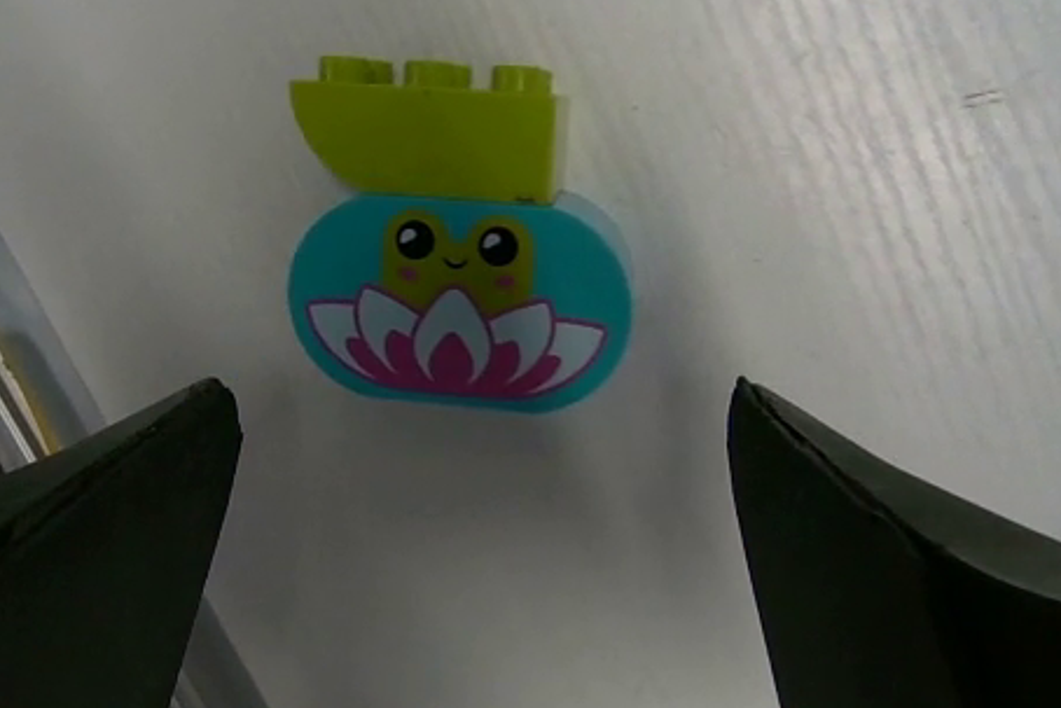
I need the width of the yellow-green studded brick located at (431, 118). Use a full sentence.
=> The yellow-green studded brick located at (431, 118) measures 0.023 metres across.
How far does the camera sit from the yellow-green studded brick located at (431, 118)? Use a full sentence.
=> Relative to the camera, the yellow-green studded brick located at (431, 118) sits at a depth of 0.159 metres.
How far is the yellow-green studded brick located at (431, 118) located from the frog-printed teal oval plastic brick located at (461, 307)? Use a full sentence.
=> The direct distance between the yellow-green studded brick located at (431, 118) and the frog-printed teal oval plastic brick located at (461, 307) works out to 0.034 metres.
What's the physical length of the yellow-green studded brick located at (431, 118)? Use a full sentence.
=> The longest measurement of the yellow-green studded brick located at (431, 118) is around 0.046 metres.
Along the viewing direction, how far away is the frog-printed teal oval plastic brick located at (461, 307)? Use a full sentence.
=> In camera coordinates, the frog-printed teal oval plastic brick located at (461, 307) has a depth of 0.165 metres.
